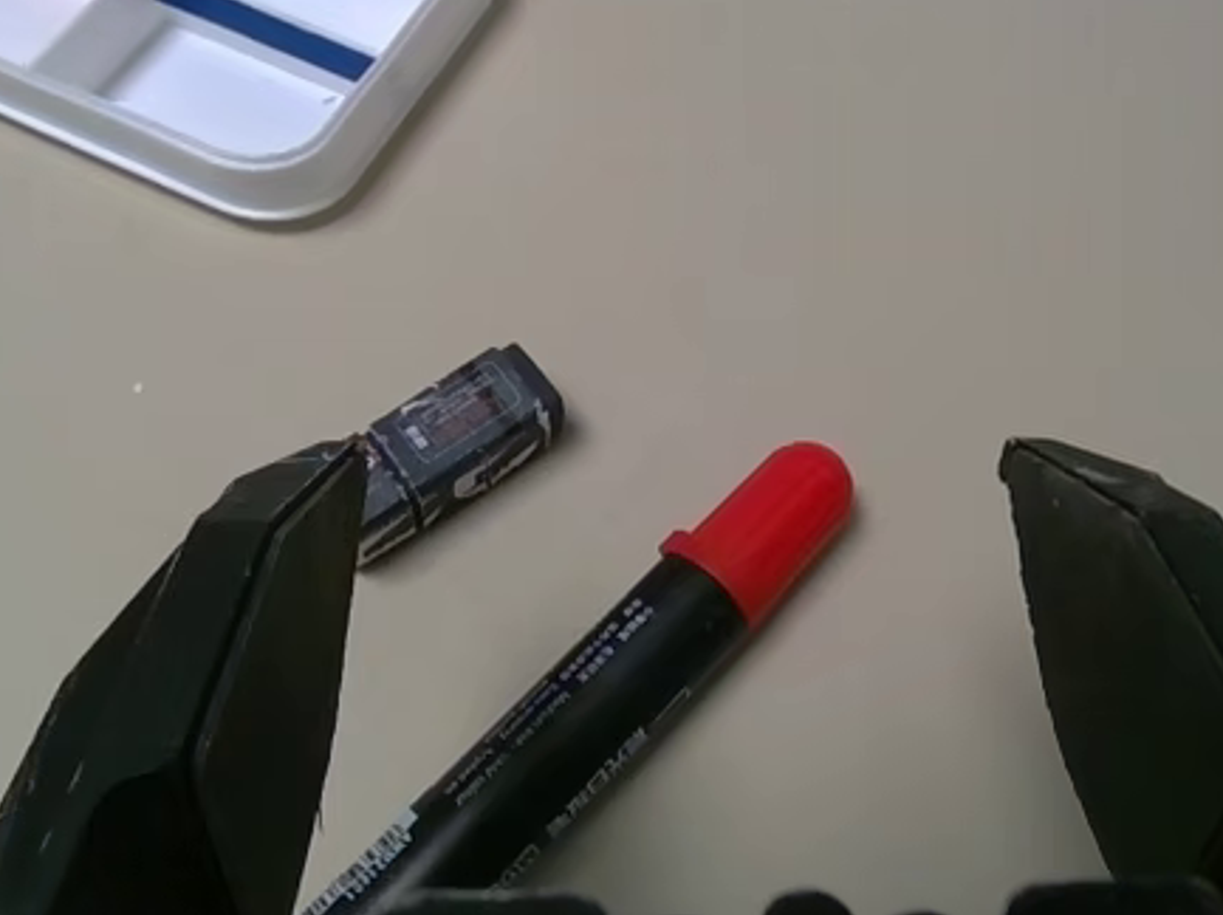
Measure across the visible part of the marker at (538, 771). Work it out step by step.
True span ≈ 1.8 cm
Endpoints: (492, 726), (580, 812)
Apparent span = √((580 − 492)² + (812 − 726)²) = 123 px
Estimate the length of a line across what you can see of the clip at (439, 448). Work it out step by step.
True span ≈ 2.0 cm
Endpoints: (409, 401), (471, 499)
Apparent span = √((471 − 409)² + (499 − 401)²) = 116 px
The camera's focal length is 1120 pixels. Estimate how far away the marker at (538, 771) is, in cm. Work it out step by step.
Distance from the camera = focal length × true span ÷ apparent span = 1120 × 1.8 ÷ 123 = 16.4 cm
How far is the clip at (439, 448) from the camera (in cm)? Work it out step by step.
Distance from the camera = focal length × true span ÷ apparent span = 1120 × 2.0 ÷ 116 = 19.3 cm
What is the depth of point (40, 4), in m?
0.236
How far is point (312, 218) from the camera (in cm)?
21.9
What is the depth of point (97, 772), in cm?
7.3
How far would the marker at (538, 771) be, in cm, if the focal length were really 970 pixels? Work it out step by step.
Distance from the camera = focal length × true span ÷ apparent span = 970 × 1.8 ÷ 123 = 14.2 cm
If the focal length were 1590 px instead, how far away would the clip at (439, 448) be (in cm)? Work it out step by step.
Distance from the camera = focal length × true span ÷ apparent span = 1590 × 2.0 ÷ 116 = 27.4 cm
